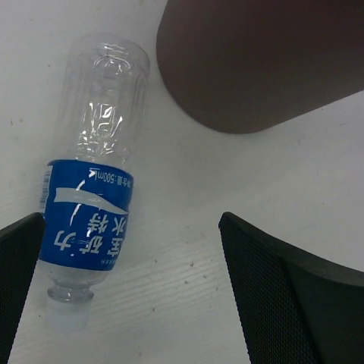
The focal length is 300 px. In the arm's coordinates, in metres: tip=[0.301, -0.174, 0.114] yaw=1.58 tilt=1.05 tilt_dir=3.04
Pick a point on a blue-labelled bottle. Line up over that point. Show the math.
Blue-labelled bottle: pixel (87, 216)
Where the gripper would land: (116, 235)
Gap right in the image ≈ -0.019 m
Gap up in the image ≈ 0.011 m
Image right, in the arm's axes = (cos(yaw), sin(yaw)) = (cos(1.58), sin(1.58)) = (-0.009, 1.000)
Image up, in the arm's axes = (-sin(yaw), cos(yaw)) = (-1.000, -0.009)
Move = gap right × image right + gap up × image up = -0.019 × (-0.009, 1.000) + 0.011 × (-1.000, -0.009) = (-0.011, -0.019) m
Goal = tip + move = (0.301, -0.174) + (-0.011, -0.019) = (0.290, -0.193) m
Length of the move = √((-0.011)² + (-0.019)²) = 0.022 m
Lined up before moving (within 0.02 m)? 0.022 ≥ 0.02, so no
